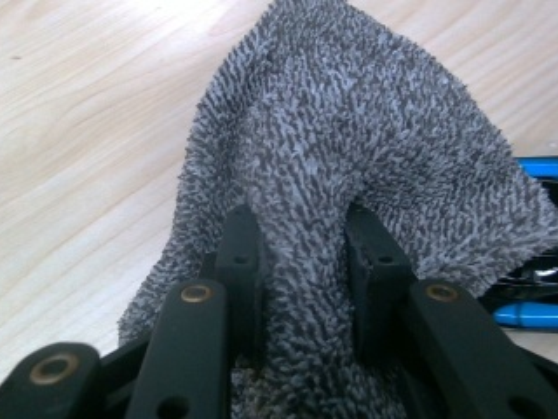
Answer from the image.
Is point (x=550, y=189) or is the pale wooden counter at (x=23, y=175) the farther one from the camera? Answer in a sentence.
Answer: That would be the pale wooden counter at (x=23, y=175).
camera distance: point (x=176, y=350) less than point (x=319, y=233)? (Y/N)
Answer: Y
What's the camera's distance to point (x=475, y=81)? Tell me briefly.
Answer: About 18.4 cm.
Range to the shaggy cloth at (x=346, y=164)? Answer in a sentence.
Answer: I'd say 8.6 cm.
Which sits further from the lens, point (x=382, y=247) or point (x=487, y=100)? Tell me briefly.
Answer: Point (x=487, y=100).
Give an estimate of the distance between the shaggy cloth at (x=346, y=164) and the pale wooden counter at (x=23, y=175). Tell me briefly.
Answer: roughly 15.2 cm
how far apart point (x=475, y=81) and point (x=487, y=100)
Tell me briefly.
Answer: About 1.1 cm apart.
